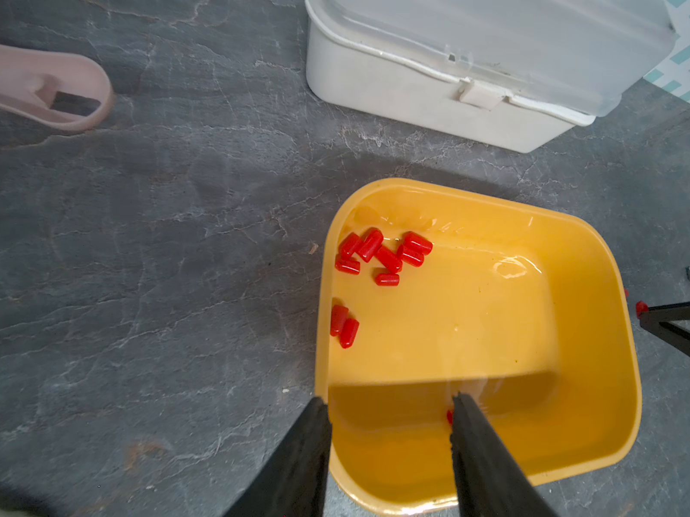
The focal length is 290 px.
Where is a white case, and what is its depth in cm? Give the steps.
Location: (416, 98)
Edge pixels: (306, 76), (642, 76)
Span in the image = 642 - 306 = 336 px
Actual span ≈ 25.8 cm
Distance from the camera = focal length * actual span / span in the image = 290 * 25.8 / 336 = 22.3 cm
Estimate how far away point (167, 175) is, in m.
0.185
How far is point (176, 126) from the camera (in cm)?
19.4
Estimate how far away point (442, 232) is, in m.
0.243
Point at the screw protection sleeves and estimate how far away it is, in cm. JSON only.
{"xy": [388, 259], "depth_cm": 22.1}
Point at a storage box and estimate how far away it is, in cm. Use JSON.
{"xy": [460, 322], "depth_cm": 24.2}
